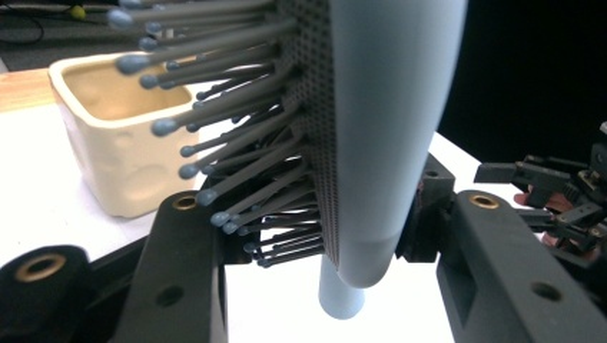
How far does the camera sit from the spot at pixel (496, 303)? Round it.
About 2 inches

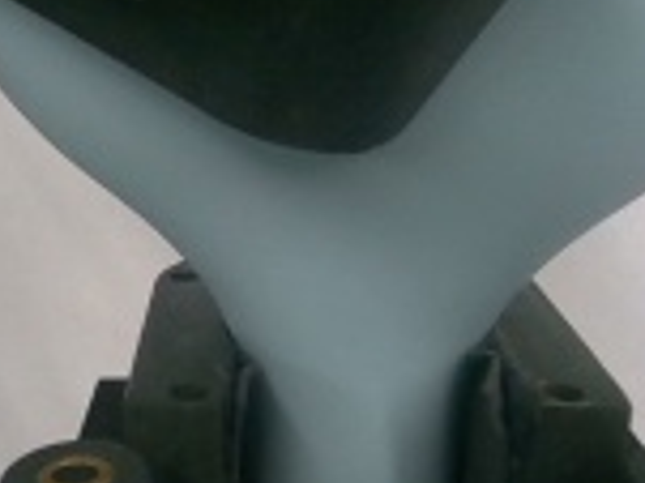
How far does the camera sit from the spot at pixel (570, 301)? Round it.
About 8 inches

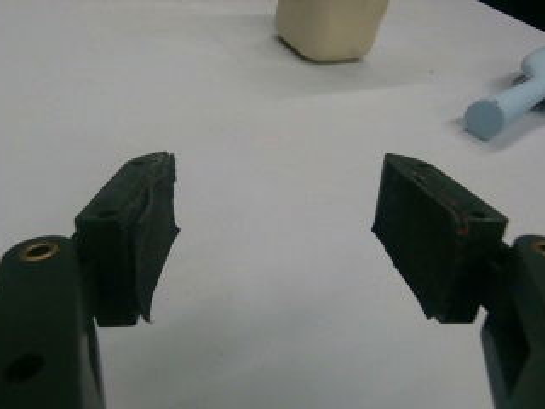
How far does the camera sit from the spot at pixel (77, 188)? Round it.
About 7 inches

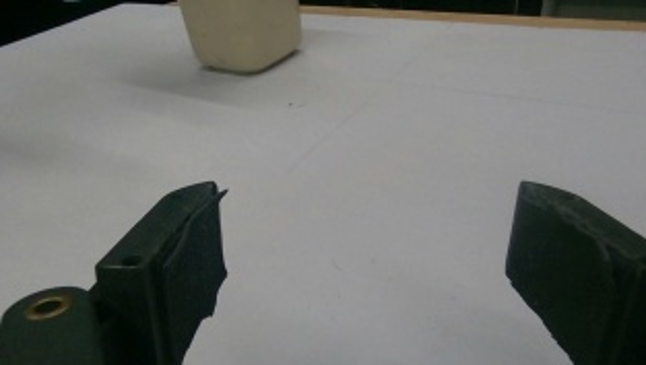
How far does the camera sit from the spot at pixel (620, 252)? Round it.
About 3 inches

